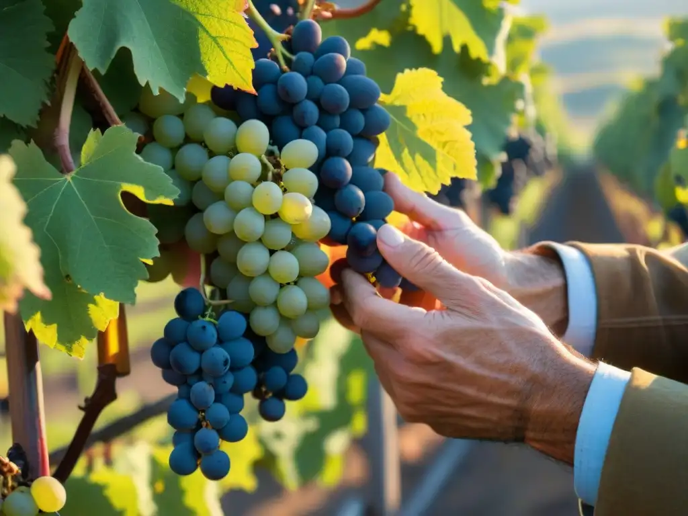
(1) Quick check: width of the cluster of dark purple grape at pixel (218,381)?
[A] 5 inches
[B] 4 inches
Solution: [B]
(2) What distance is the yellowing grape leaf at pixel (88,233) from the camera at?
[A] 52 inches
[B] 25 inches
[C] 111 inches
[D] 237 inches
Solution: [B]
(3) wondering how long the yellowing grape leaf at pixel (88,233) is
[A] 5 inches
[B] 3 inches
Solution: [A]
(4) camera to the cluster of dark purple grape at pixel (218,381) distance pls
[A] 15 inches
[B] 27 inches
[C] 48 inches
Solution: [B]
